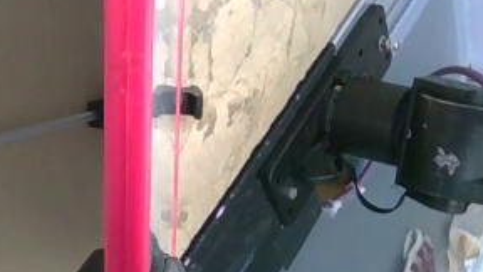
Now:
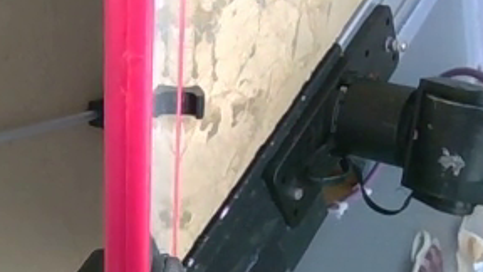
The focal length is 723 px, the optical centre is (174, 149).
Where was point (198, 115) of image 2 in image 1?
[197, 114]
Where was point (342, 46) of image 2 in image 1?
[336, 45]
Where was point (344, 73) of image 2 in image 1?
[338, 72]
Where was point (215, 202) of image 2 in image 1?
[211, 201]
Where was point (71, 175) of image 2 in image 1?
[69, 176]
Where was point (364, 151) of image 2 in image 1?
[358, 150]
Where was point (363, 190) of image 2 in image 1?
[356, 189]
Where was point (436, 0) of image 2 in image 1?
out of view
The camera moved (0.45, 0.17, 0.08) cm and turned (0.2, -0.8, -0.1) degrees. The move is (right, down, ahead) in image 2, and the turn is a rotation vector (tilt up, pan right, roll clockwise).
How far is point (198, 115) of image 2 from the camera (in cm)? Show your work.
Same point in image 1: (197, 114)
Lens distortion: small
Without the rotation = (197, 114) rotated by (-0.2, 0.8, 0.1) degrees = (207, 117)
Parallax in x = 207 − 198 = 9 px, too small to triangulate
Depth ≈ 44.8 cm
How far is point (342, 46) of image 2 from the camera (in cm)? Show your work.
Same point in image 1: (336, 45)
Lens distortion: small
Without the rotation = (336, 45) rotated by (-0.2, 0.8, 0.1) degrees = (347, 48)
Parallax in x = 347 − 342 = 5 px, too small to triangulate
Depth ≈ 57.6 cm
